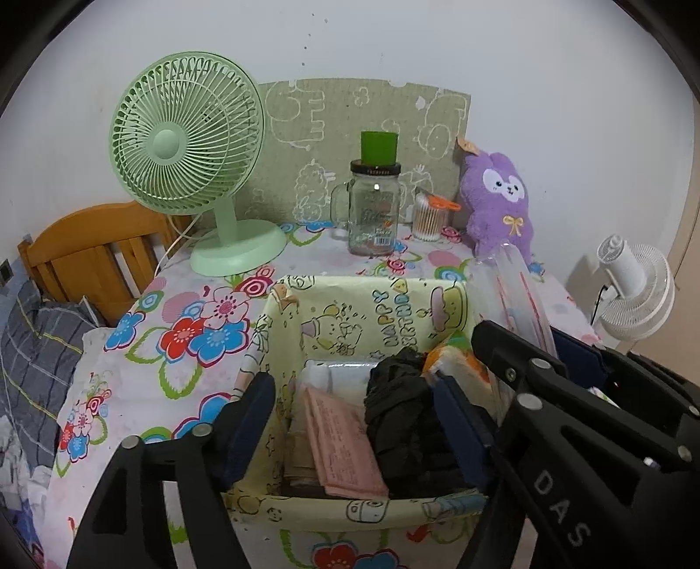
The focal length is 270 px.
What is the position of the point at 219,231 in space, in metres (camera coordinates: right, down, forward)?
(-0.216, -0.121, 0.388)

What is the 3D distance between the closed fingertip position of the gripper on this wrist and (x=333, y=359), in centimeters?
10.6

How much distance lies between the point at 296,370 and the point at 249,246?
26.4 cm

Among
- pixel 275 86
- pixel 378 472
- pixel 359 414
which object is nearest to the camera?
pixel 378 472

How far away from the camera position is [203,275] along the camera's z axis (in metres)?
0.369

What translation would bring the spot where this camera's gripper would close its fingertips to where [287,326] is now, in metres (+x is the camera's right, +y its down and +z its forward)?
(-0.047, -0.020, 0.060)

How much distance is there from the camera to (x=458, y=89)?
0.344 meters

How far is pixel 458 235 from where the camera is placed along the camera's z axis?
1.591 feet

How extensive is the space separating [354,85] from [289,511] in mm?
532

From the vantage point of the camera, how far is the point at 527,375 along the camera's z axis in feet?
0.231

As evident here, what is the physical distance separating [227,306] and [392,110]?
41.9 centimetres

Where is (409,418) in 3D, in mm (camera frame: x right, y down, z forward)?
(31, 62, 137)

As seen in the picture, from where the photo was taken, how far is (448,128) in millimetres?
398

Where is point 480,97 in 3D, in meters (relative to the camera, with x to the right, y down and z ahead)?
(0.239, -0.390, 0.348)

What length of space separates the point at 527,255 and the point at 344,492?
1.527ft

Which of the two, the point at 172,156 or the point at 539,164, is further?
the point at 539,164

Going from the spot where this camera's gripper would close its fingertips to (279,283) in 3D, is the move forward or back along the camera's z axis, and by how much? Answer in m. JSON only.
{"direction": "forward", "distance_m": 0.054}

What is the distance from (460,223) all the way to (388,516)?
515 millimetres

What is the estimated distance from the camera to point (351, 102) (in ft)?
1.215

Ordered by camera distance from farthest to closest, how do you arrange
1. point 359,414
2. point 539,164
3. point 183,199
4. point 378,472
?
point 539,164
point 183,199
point 359,414
point 378,472

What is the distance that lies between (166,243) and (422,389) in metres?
0.583

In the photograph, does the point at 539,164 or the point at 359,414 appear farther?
the point at 539,164

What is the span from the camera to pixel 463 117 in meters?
0.379

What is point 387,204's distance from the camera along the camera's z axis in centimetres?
36.0

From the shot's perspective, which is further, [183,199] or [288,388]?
[183,199]

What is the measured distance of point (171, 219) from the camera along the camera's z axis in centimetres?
43.7

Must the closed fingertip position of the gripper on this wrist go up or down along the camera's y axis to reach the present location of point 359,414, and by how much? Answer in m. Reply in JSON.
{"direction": "down", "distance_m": 0.039}
